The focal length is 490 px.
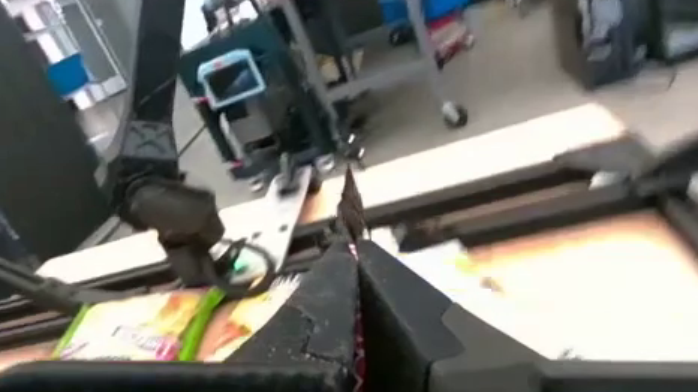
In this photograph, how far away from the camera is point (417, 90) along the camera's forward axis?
3212mm

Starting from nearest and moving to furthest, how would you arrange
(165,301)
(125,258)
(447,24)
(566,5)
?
(165,301), (125,258), (566,5), (447,24)

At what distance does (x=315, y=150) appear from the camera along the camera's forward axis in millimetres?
2652

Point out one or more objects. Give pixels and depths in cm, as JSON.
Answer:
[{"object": "yellow noodle packet", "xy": [144, 332], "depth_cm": 37.9}]

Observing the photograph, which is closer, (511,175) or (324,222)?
(511,175)

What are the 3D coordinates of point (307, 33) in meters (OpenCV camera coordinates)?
(-0.216, -0.838, 2.453)

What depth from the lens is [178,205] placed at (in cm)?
39.4

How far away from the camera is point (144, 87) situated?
15.49 inches

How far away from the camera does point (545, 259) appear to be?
0.351 m

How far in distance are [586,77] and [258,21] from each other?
1.609 meters

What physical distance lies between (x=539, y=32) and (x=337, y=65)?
151.8 centimetres

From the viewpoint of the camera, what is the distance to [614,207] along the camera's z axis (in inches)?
14.12

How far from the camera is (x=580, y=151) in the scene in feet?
1.335

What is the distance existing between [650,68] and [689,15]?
0.838ft

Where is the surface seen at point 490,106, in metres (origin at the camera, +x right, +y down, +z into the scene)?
(0.745, -0.477, 2.642)

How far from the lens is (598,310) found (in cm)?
30.2

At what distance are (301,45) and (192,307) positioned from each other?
218.1cm
